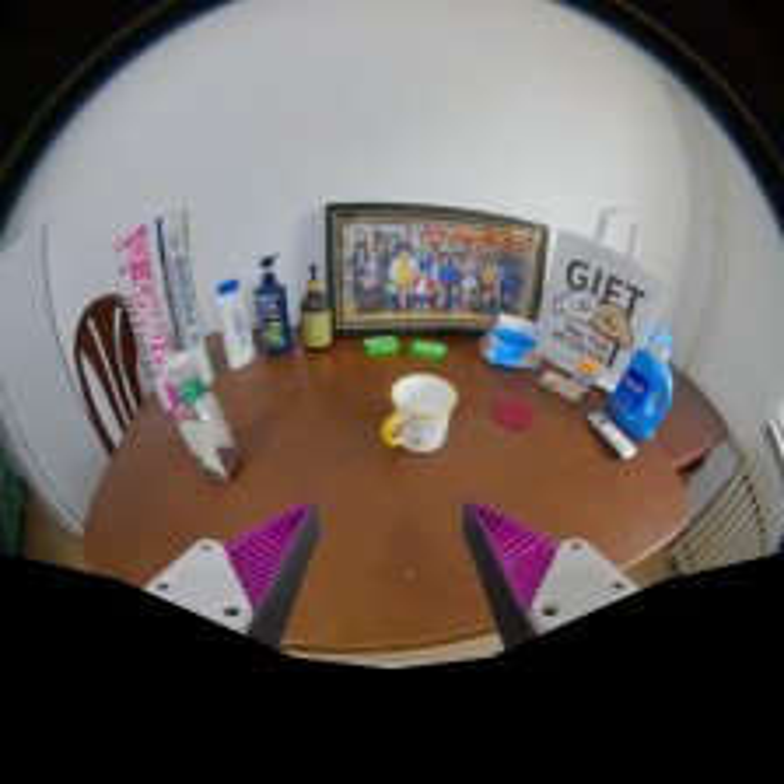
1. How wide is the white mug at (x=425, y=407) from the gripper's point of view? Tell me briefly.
Somewhere near 7.2cm.
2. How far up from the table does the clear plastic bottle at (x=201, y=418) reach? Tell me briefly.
It's 19.7cm tall.
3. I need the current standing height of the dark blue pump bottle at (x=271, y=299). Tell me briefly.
Its top is 22.2cm up.
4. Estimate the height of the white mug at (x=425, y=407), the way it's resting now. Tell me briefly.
It stands 9.5cm high.
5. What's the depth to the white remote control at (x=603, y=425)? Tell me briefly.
52.3cm.
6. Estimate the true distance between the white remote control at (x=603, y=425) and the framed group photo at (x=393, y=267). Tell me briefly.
Looks like 60.7cm.
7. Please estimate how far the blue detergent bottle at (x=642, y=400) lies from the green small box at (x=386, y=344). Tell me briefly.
Approximately 60.5cm.
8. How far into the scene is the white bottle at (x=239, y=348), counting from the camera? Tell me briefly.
The camera is 62.5cm from the white bottle at (x=239, y=348).
